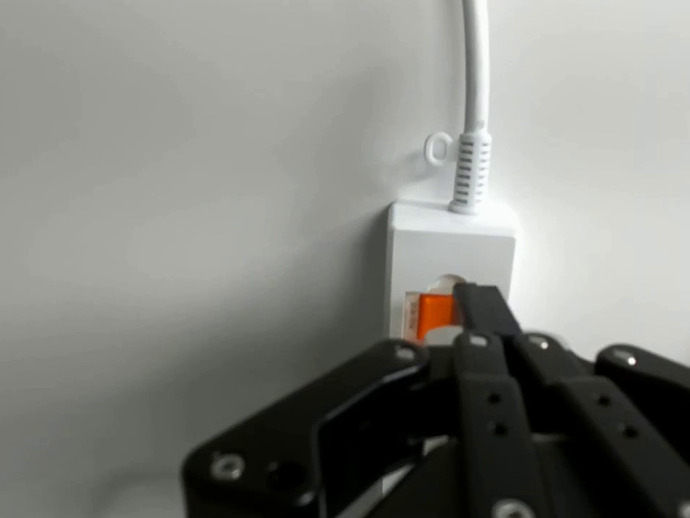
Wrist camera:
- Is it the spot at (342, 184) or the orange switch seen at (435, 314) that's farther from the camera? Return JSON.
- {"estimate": "spot at (342, 184)"}
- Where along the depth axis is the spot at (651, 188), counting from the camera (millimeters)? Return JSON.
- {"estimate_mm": 204}
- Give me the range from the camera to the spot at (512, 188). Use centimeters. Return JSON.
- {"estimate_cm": 21.2}
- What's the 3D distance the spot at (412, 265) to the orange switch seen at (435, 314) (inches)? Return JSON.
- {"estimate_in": 0.8}
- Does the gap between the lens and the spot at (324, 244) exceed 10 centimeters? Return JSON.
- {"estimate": true}
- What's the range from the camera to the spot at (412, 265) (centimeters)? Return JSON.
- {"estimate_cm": 18.7}
